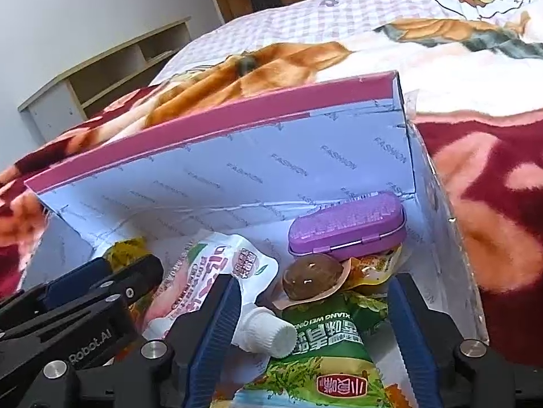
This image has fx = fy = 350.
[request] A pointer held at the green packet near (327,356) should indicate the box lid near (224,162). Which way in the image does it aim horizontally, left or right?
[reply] left
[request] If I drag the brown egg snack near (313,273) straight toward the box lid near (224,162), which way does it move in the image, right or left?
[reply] left
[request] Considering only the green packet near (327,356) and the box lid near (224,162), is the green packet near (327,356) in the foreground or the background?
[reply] the foreground
